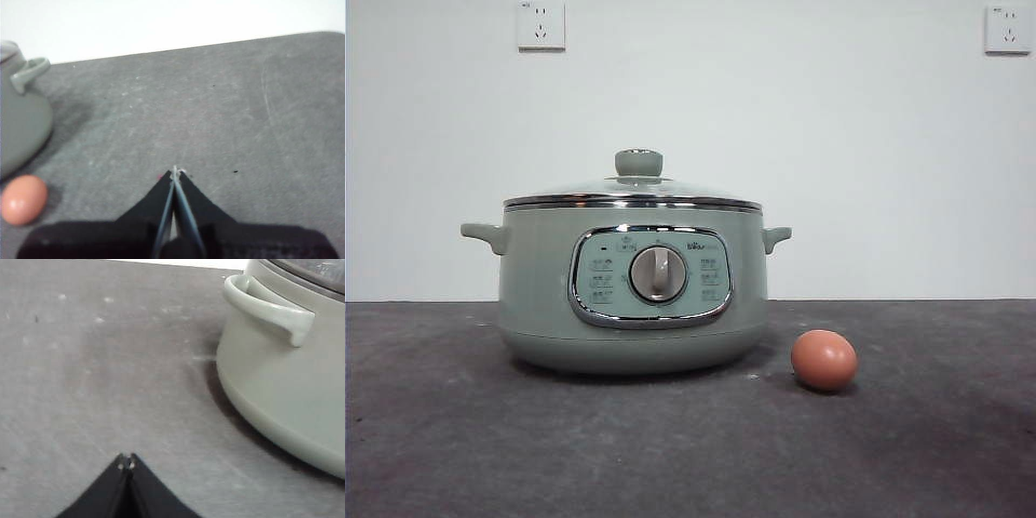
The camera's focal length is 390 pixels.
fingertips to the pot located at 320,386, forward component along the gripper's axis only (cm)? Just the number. 13.0
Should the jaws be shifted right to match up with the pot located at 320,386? Yep.
